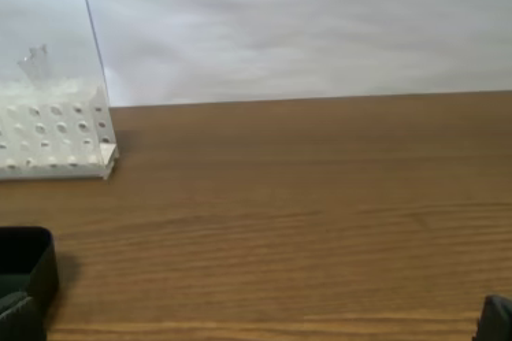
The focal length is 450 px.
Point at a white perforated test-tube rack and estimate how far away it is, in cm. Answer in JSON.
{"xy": [11, 130], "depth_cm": 44.6}
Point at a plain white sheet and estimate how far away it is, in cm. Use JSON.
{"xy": [242, 15], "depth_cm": 56.7}
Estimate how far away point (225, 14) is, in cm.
56.6
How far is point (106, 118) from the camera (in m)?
0.459
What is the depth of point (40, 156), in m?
0.462
